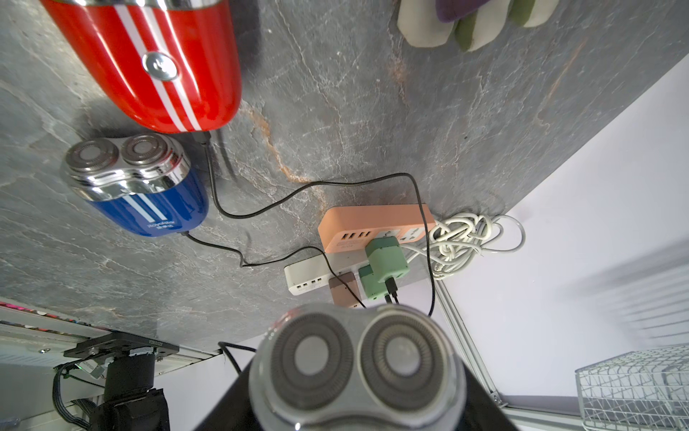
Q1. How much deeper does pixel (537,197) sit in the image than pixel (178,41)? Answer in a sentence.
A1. The depth gap between pixel (178,41) and the farther pixel (537,197) is 40.3 cm.

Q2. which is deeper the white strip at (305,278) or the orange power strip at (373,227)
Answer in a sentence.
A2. Of the white strip at (305,278) and the orange power strip at (373,227), the more distant from the viewpoint is the white strip.

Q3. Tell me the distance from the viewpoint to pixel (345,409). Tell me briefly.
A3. From the lens, pixel (345,409) is about 5.5 cm away.

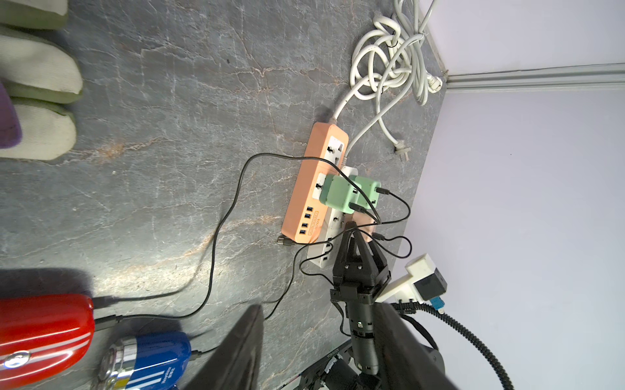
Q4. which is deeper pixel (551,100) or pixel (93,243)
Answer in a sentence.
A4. Of pixel (551,100) and pixel (93,243), the more distant from the viewpoint is pixel (551,100).

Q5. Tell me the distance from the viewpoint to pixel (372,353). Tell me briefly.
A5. From the lens, pixel (372,353) is about 7.8 cm away.

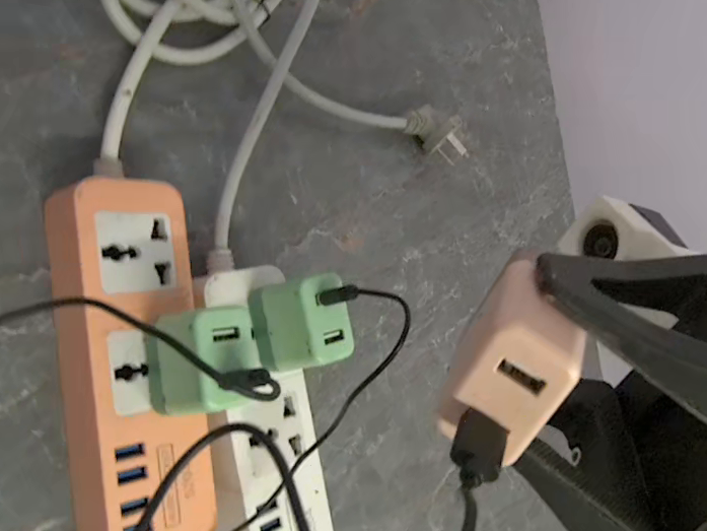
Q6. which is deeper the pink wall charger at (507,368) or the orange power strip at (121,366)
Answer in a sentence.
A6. Of the pink wall charger at (507,368) and the orange power strip at (121,366), the more distant from the viewpoint is the orange power strip.

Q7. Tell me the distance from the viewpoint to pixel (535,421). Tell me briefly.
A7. From the lens, pixel (535,421) is about 16.2 cm away.

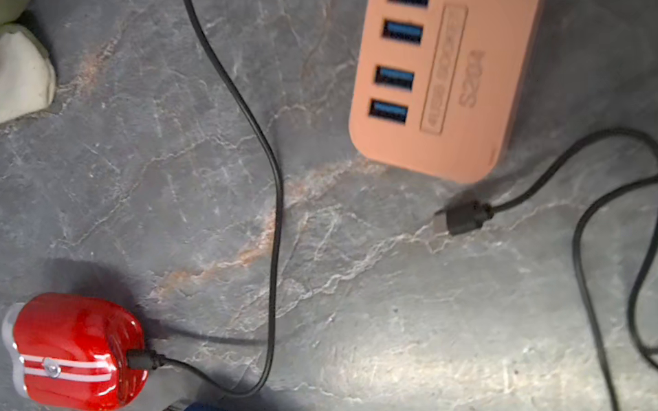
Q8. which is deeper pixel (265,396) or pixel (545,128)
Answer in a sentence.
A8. Of pixel (265,396) and pixel (545,128), the more distant from the viewpoint is pixel (265,396).

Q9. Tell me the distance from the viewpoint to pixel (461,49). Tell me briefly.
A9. From the lens, pixel (461,49) is about 13.5 cm away.

